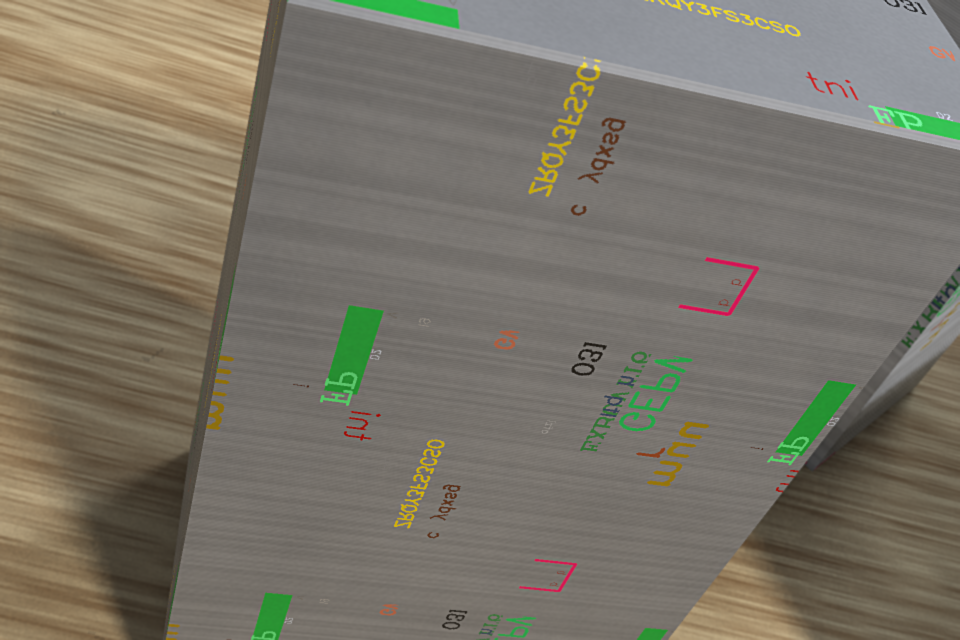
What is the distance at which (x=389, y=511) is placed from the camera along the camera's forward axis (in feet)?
0.588

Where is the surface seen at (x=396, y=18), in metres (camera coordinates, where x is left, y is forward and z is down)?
(0.009, 0.119, -0.031)

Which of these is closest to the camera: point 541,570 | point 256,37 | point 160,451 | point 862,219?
point 862,219

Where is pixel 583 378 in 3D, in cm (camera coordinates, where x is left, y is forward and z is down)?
(-1.4, 16.0, 0.8)

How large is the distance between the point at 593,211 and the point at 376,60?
0.033 meters

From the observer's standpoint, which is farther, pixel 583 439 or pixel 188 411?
pixel 188 411

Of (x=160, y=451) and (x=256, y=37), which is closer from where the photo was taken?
(x=160, y=451)

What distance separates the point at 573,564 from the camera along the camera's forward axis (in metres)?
0.194

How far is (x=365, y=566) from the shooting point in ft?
0.623

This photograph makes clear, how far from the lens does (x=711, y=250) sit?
14.4cm

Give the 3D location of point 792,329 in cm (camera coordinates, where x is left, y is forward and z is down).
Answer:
(-4.3, 15.6, 0.1)

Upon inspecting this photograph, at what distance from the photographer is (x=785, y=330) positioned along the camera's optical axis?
0.156 metres

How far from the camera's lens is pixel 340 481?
0.567 feet

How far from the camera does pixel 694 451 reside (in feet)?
0.570

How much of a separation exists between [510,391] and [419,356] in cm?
1.5

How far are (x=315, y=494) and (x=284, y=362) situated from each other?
30 millimetres

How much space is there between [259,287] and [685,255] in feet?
0.177

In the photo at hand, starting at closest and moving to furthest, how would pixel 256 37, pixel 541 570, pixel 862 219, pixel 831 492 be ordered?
pixel 862 219, pixel 541 570, pixel 831 492, pixel 256 37

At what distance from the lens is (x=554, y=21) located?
12.7cm

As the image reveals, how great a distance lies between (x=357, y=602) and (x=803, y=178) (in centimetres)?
10.8

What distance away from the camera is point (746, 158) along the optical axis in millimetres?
134

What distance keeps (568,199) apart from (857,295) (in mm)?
44

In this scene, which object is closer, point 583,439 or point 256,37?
point 583,439
